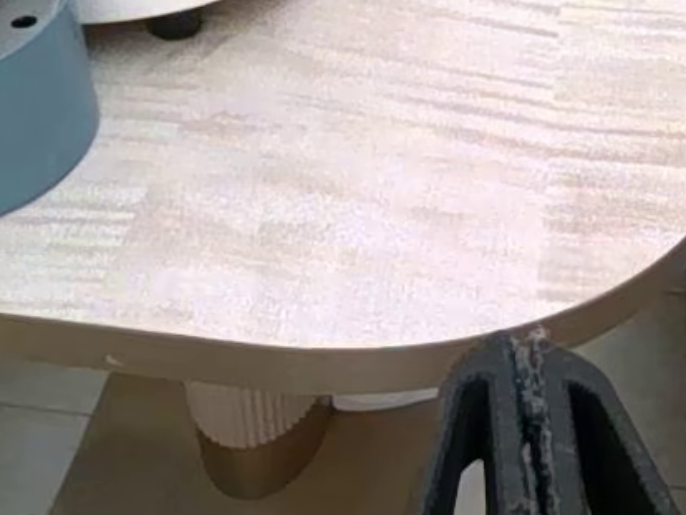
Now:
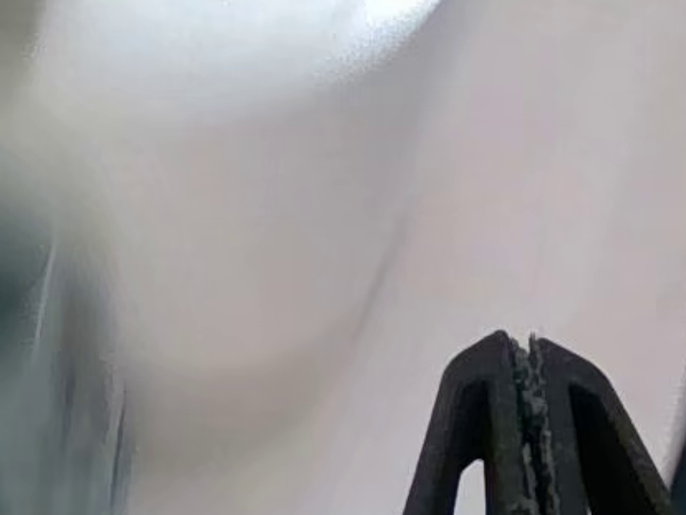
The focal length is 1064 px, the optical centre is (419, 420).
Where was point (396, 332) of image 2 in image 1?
out of view
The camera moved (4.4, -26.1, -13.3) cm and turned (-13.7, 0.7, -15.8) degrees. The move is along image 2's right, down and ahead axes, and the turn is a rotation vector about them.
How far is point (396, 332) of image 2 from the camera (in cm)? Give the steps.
Same point in image 1: out of view, so can't triangulate
Depth ≈ 53.4 cm
